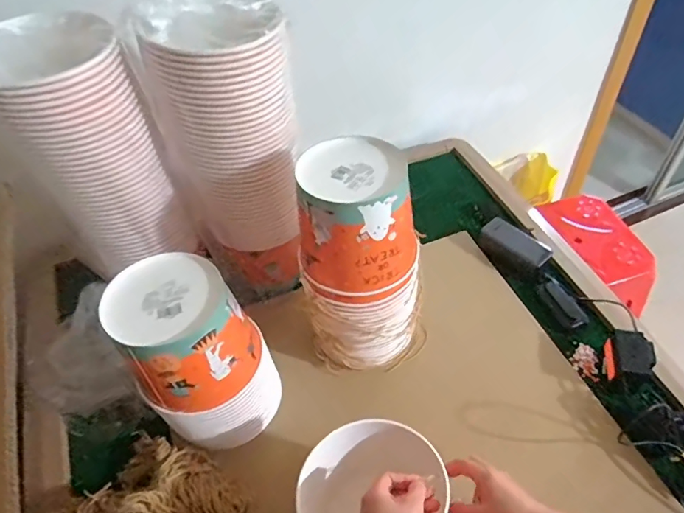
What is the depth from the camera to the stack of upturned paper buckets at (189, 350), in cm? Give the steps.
Edge pixels: (133, 263), (251, 440)
Physical span across the line of sight: about 27.6 cm
Span in pixels = sqrt((251 - 133)^2 + (440 - 263)^2) = 213 px
Focal length: about 490 px
Distance from the camera = focal length * physical span / span in pixels = 490 * 27.6 / 213 = 63.5 cm
